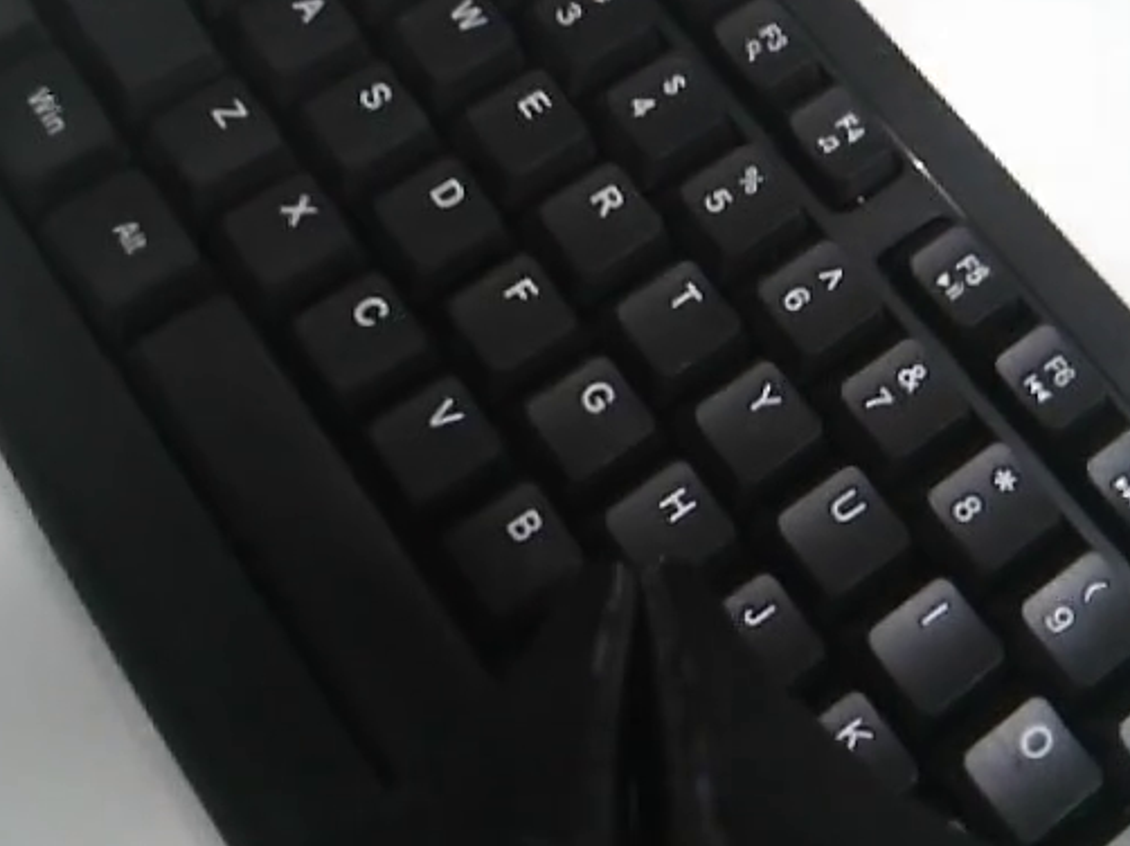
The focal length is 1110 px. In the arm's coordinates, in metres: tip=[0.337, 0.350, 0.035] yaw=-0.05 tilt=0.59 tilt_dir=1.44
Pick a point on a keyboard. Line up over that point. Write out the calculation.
Keyboard: at (390, 259)
Spot straight below the gripper: (618, 693)
Offset right in the picture ~ -0.034 m
Offset up in the picture ~ 0.059 m
Picture right, in the arm's axes = (cos(yaw), sin(yaw)) = (cos(-0.05), sin(-0.05)) = (0.999, -0.050)
Picture up, in the arm's axes = (-sin(yaw), cos(yaw)) = (0.050, 0.999)
Move = offset right * picture right + offset up * picture up = -0.034 * (0.999, -0.050) + 0.059 * (0.050, 0.999) = (-0.031, 0.061) m
New position = tip + move = (0.337, 0.350) + (-0.031, 0.061) = (0.306, 0.411) m
Distance to move = sqrt((-0.031)**2 + 0.061**2) = 0.068 m
Lined up before the move (within 0.02 m)? 0.068 >= 0.02, so no
